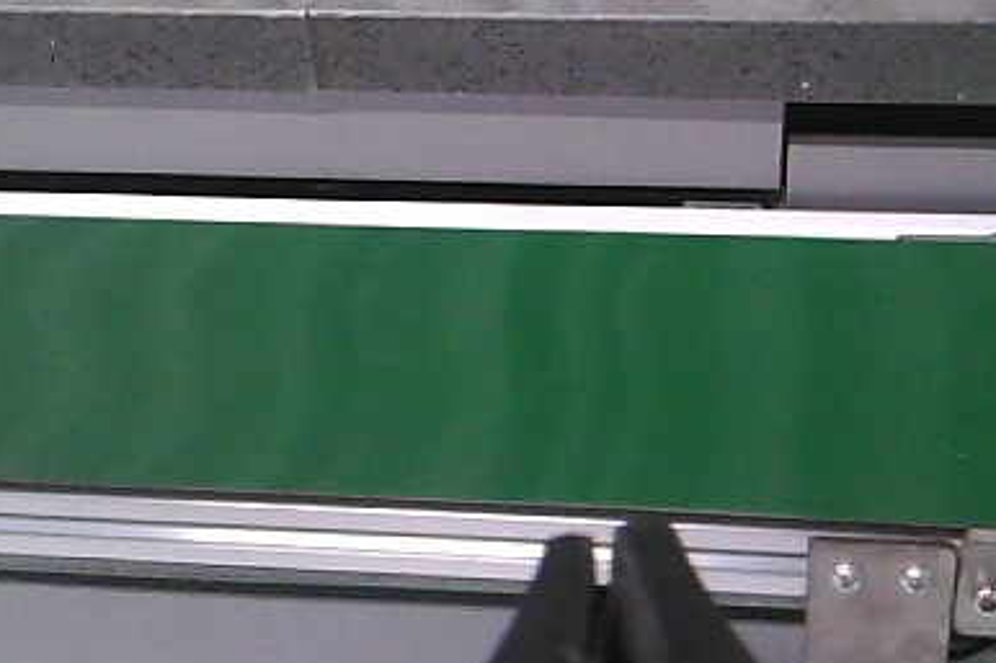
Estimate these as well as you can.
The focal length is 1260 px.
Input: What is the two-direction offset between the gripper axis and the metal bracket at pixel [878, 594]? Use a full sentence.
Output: The in-plane displacement from the gripper axis to the metal bracket at pixel [878, 594] amounts to 61mm right and 97mm down.
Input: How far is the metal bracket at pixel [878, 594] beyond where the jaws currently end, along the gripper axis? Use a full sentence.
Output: The axial distance from the jaws to the metal bracket at pixel [878, 594] is 145mm.
